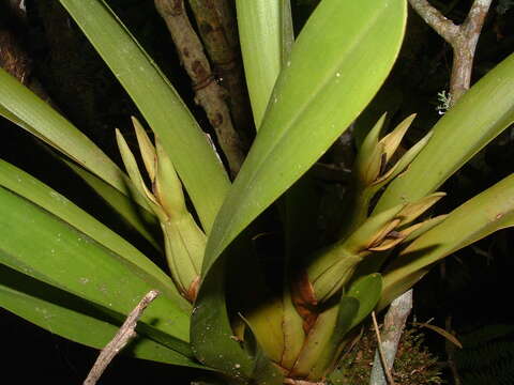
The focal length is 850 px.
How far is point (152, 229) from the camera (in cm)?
39.1
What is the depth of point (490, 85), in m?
0.350
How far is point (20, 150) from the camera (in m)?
0.413
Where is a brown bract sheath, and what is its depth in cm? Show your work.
Location: (304, 299)
Endpoints: (300, 272), (307, 333)
Size in the image = sqrt((307 - 300)^2 + (333 - 272)^2) = 61 px
Actual size: about 2.6 cm
Distance = focal length * actual size / size in the image = 850 * 2.6 / 61 = 36.2 cm
